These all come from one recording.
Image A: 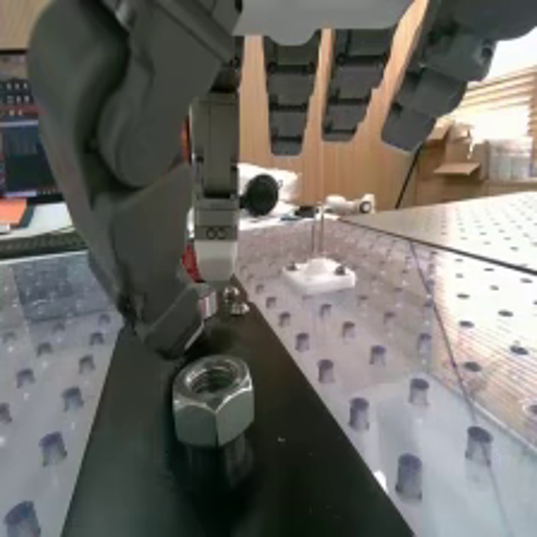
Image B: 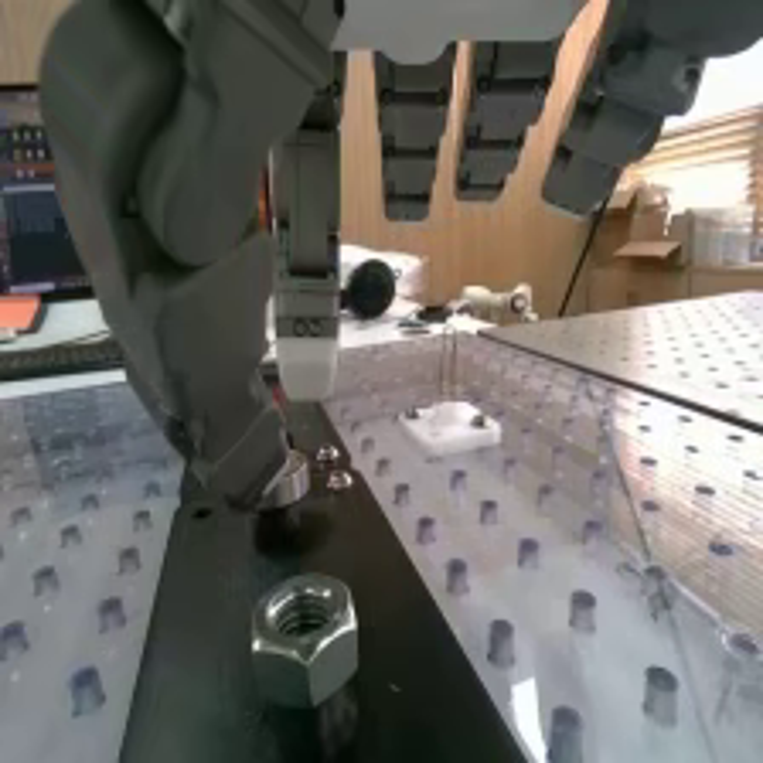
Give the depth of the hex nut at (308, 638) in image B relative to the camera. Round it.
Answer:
8 centimetres
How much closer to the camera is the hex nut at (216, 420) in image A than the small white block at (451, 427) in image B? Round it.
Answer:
15 centimetres
